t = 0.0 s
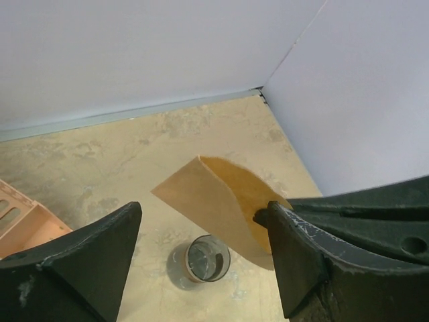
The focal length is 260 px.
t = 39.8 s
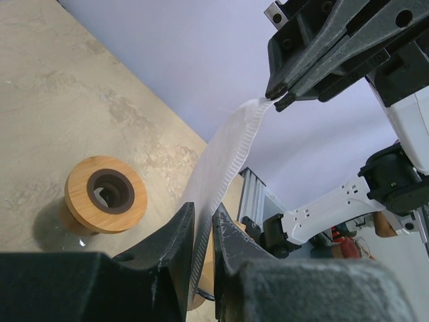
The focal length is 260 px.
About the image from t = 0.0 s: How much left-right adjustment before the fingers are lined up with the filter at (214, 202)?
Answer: right: 6 millimeters
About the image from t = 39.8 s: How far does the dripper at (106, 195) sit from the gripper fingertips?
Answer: roughly 237 millimeters
